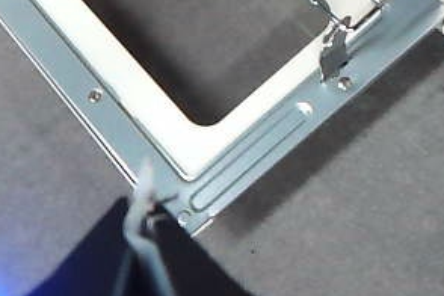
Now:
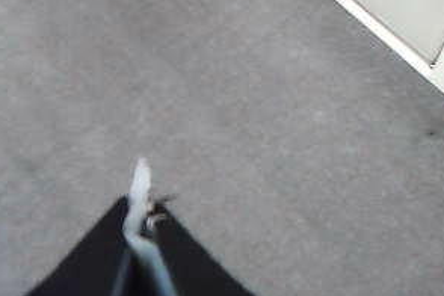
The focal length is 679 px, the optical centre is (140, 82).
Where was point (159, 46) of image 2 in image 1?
[167, 4]
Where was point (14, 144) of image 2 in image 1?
[23, 106]
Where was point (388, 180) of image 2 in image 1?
[403, 136]
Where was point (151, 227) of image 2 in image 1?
on the gripper
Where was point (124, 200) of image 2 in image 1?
on the gripper
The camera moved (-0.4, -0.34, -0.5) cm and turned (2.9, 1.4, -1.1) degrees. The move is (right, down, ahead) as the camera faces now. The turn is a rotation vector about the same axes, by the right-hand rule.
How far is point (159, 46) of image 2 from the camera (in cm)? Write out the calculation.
Match in image 1: (167, 4)
Lens distortion: small
With the camera's turn undone = (167, 4) rotated by (-2.9, -1.4, 1.1) degrees = (151, 39)
Disparity in x = 151 - 159 = -8 px, too small to triangulate
Estimated depth ~ 40.0 cm
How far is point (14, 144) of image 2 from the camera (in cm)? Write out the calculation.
Match in image 1: (23, 106)
Lens distortion: small
With the camera's turn undone = (23, 106) rotated by (-2.9, -1.4, 1.1) degrees = (5, 138)
Disparity in x = 5 - 14 = -9 px, too small to triangulate
Estimated depth ~ 39.9 cm
